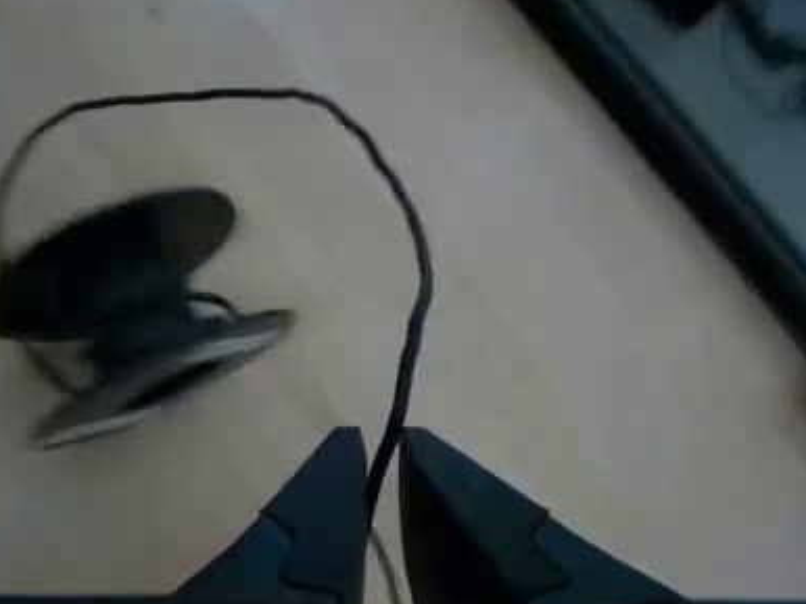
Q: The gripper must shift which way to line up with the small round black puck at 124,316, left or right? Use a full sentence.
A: With respect to the fingers, the small round black puck at 124,316 is located on the left.
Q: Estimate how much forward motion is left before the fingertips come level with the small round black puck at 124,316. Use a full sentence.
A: The approach-axis offset between the TCP and the small round black puck at 124,316 is 5.1cm.
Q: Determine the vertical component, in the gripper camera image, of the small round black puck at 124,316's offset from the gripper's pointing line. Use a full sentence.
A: From the hand camera's perspective, the small round black puck at 124,316 is offset from the gripper centerline by 0.6cm up.
